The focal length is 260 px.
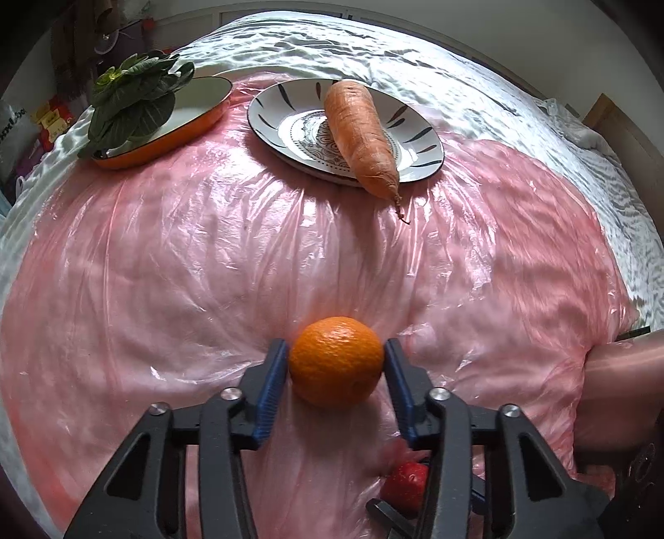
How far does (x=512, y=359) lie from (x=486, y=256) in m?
0.077

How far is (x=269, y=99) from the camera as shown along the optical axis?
209 millimetres

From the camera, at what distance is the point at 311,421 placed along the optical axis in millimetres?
110

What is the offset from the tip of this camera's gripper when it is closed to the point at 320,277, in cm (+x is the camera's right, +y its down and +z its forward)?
(-0.7, -3.6, 0.7)

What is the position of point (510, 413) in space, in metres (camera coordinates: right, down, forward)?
(0.059, 0.045, 0.061)

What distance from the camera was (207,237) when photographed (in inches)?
5.02

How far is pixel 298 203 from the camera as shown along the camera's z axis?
0.515 feet

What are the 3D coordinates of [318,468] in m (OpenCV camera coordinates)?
(-0.007, 0.093, 0.101)

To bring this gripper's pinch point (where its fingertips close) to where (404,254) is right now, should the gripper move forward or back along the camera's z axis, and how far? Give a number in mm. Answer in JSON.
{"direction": "forward", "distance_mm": 23}

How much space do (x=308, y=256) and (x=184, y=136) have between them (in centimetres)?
15.4

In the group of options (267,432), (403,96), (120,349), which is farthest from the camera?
(403,96)

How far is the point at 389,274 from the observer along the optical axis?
0.147 m

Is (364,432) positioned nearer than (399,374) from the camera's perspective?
No

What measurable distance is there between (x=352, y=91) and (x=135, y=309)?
0.244 metres

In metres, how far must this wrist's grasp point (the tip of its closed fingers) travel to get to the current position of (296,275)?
0.042

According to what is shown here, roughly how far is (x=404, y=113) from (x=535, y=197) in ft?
0.625

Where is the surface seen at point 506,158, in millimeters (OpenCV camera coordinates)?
(232, -163, 254)

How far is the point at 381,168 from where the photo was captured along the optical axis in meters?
0.139

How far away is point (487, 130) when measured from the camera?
283 mm

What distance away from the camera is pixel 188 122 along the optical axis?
0.512 feet

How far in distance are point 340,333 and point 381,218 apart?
9.2cm

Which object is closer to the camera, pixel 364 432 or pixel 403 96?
pixel 364 432

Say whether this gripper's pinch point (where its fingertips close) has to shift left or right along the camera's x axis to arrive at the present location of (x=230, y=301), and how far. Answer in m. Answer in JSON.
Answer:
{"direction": "left", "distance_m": 0.050}

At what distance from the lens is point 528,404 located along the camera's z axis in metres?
0.124

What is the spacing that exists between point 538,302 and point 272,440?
0.213 m

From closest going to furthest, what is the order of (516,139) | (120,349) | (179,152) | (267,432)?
1. (267,432)
2. (120,349)
3. (179,152)
4. (516,139)

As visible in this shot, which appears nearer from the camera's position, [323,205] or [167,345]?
[167,345]
